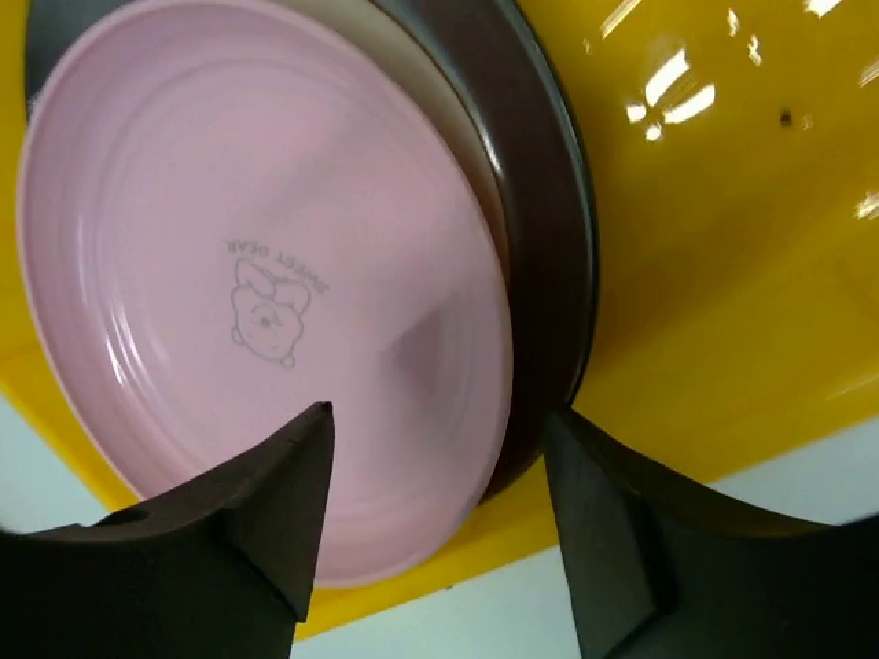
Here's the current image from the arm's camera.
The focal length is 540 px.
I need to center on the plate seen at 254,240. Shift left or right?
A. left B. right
A. left
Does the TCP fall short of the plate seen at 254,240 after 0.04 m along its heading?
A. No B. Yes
B. Yes
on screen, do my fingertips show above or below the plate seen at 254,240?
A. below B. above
A. below
